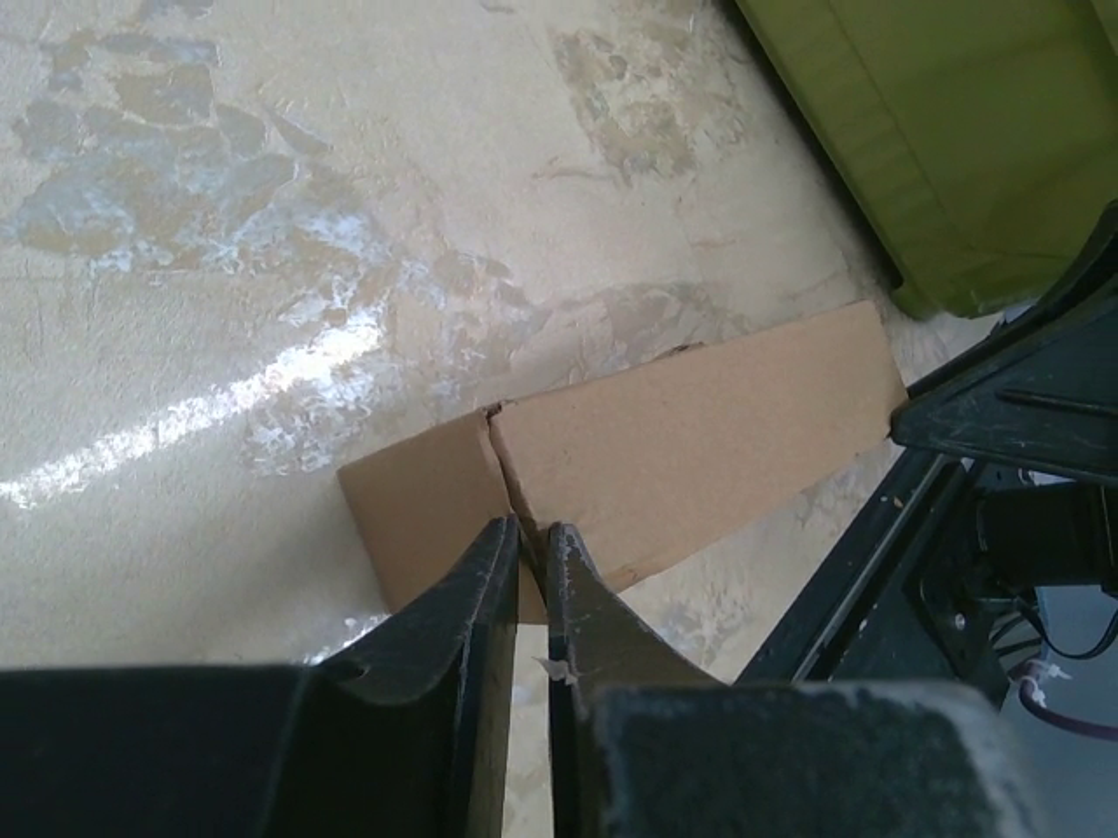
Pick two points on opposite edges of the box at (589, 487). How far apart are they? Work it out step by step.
Actual size ≈ 19.7 cm
Opposite edges: (369, 551), (903, 398)
Apparent size = √((903 - 369)² + (551 - 398)²) = 555 px
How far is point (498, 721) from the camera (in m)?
0.104
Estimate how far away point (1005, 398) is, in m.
0.231
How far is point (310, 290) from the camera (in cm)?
22.5
